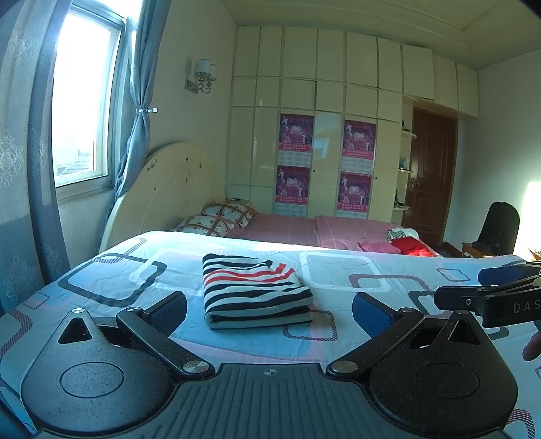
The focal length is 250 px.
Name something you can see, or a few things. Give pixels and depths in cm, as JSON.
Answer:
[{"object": "patterned quilt", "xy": [338, 270], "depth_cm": 76.4}]

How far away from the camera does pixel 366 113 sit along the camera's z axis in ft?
8.516

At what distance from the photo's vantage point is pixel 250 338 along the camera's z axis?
0.446 metres

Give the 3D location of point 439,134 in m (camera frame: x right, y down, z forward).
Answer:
(2.469, -1.494, 2.921)

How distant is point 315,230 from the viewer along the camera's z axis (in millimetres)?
2129

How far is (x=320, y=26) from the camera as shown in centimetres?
223.8

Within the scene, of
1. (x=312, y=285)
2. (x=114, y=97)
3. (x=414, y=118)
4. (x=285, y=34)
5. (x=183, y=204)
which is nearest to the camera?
(x=312, y=285)

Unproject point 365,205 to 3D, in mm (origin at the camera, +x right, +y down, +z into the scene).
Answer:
(1150, -380, 2954)

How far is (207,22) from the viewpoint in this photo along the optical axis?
65.41 inches

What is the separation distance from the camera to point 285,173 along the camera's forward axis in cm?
293.1

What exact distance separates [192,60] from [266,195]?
5.806ft

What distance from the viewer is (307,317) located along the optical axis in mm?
508

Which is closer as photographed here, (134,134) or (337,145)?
(134,134)

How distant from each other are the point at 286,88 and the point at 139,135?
82.79 inches

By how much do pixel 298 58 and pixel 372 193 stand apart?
6.150 feet

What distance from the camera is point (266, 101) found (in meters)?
2.676

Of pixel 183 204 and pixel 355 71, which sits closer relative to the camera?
pixel 183 204

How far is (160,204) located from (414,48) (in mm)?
3411
